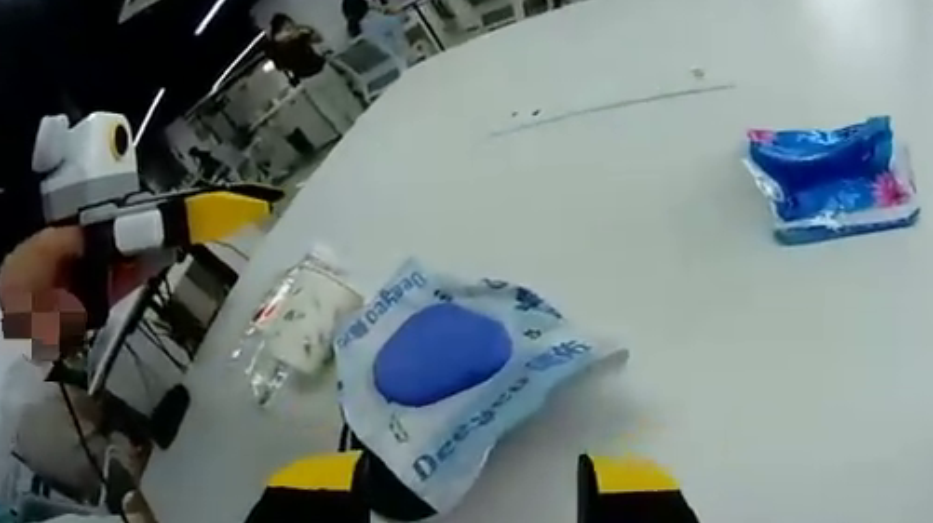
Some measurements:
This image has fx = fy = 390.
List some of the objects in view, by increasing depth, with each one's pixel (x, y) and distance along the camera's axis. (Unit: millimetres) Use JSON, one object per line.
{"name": "light blue plastic wrapper", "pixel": [438, 451], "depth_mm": 142}
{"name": "blue oval soap", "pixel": [446, 350], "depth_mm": 210}
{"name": "clear plastic packet", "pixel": [291, 335], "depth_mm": 290}
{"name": "office chair", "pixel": [367, 66], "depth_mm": 2584}

